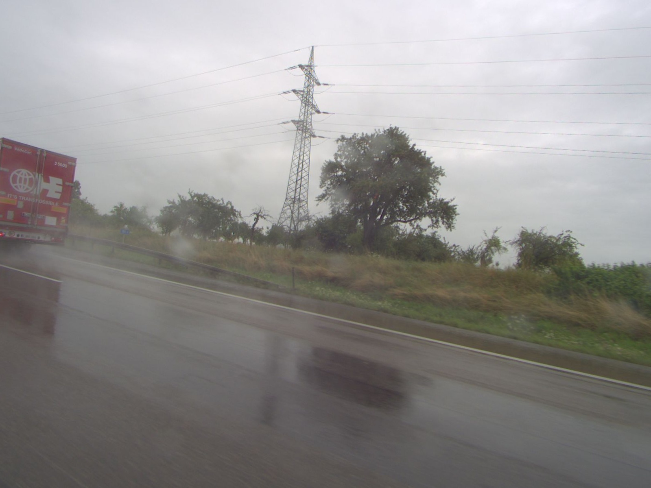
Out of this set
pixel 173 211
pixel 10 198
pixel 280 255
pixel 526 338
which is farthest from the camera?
pixel 173 211

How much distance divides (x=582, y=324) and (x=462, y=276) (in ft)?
16.1

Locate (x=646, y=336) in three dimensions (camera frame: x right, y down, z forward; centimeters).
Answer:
(999, 278, 1285)

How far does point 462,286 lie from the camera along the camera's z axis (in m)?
16.8

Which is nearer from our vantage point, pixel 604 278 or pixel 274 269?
pixel 604 278

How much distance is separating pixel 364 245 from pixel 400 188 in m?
6.55

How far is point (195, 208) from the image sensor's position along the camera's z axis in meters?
41.5

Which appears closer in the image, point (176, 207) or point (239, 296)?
point (239, 296)

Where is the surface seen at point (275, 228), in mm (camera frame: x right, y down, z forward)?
(-6653, -1979, 53093)

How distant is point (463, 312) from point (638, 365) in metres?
5.55

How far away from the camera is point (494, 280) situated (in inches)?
678

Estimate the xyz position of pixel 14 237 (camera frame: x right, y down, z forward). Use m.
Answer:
(-10.80, -0.22, 13.51)

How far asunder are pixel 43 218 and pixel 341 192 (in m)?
29.1

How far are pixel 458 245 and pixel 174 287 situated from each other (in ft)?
158

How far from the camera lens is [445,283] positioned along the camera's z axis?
17.4 meters

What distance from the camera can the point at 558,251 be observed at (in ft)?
182

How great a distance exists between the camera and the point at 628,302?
47.5ft

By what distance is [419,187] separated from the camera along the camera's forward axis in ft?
108

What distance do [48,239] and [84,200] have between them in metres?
1.91

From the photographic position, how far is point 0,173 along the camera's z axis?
1192 cm

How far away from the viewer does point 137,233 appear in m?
26.4

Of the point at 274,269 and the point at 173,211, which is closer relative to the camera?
the point at 274,269

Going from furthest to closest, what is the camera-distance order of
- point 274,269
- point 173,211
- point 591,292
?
1. point 173,211
2. point 274,269
3. point 591,292
